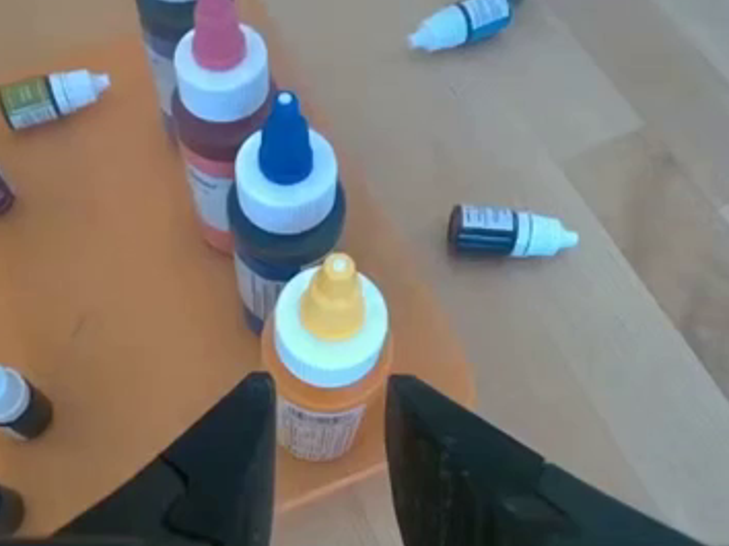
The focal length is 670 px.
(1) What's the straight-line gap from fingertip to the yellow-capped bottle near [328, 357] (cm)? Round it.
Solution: About 5 centimeters.
